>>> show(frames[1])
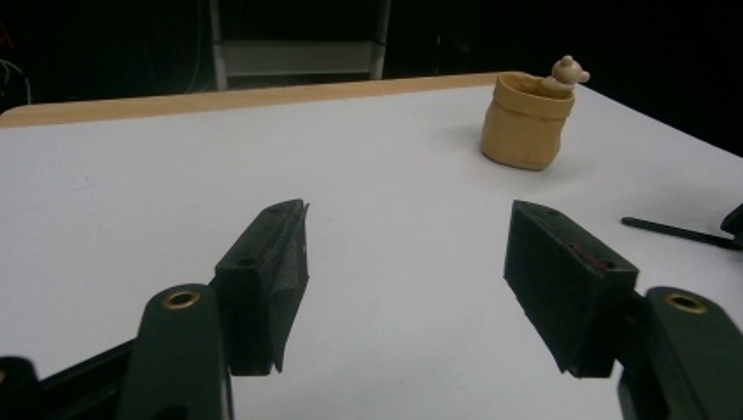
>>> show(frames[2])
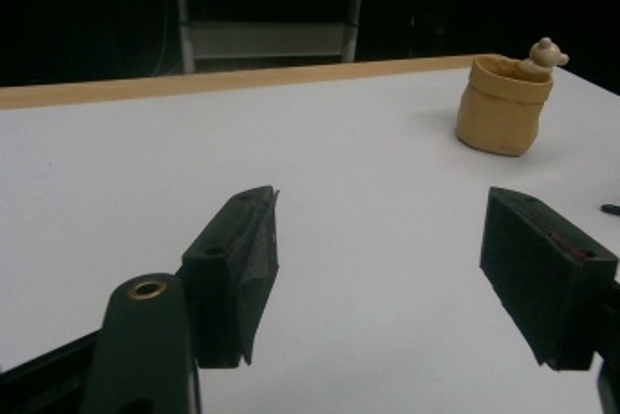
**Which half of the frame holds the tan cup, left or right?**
right

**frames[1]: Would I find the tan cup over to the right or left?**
right

